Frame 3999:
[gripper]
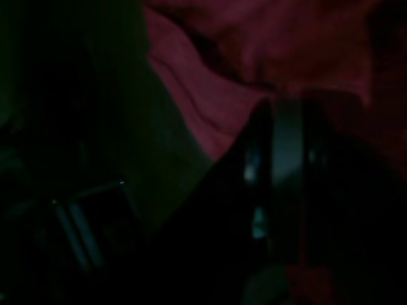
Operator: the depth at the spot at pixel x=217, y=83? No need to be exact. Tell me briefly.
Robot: The depth is 18 cm.
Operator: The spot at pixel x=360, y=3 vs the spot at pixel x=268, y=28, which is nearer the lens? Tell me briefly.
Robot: Going with the spot at pixel x=360, y=3.
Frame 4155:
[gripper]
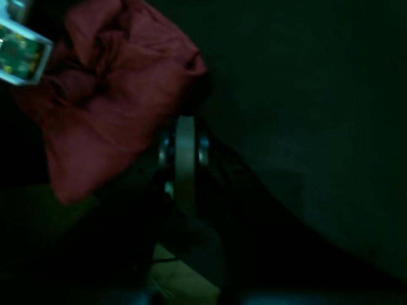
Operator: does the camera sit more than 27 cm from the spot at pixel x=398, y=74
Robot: nope
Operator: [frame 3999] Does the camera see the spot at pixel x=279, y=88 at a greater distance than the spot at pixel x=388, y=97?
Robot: yep
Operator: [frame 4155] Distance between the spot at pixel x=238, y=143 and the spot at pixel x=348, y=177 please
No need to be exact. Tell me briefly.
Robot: Roughly 8 cm.
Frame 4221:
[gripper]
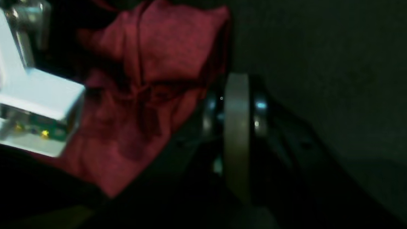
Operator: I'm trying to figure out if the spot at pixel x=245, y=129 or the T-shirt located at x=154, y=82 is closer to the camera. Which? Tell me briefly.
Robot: It looks like the spot at pixel x=245, y=129 is nearer.
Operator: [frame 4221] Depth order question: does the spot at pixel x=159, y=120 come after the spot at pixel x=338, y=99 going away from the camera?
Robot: yep
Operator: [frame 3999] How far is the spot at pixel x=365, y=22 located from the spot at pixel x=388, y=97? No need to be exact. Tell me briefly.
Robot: It comes to 3 cm.
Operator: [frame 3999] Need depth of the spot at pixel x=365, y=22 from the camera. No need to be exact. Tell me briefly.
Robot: Maybe 13 cm.
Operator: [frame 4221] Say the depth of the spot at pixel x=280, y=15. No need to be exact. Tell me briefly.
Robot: Looks like 20 cm.
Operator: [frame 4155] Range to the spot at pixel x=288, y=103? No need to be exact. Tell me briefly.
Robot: Looks like 18 cm.
